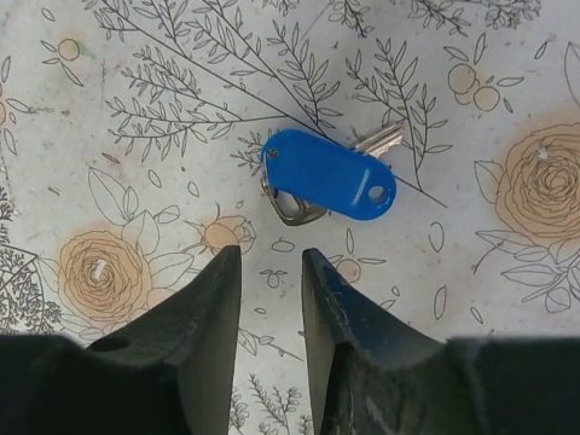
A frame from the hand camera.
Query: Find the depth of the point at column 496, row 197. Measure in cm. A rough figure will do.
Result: 16cm.
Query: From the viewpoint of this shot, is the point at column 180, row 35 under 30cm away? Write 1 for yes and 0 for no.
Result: 1
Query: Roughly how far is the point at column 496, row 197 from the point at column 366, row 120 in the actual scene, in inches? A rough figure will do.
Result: 2in or so.
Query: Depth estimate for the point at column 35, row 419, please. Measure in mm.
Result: Depth: 31mm.
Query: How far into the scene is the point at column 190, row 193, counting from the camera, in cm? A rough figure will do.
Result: Looks like 18cm.
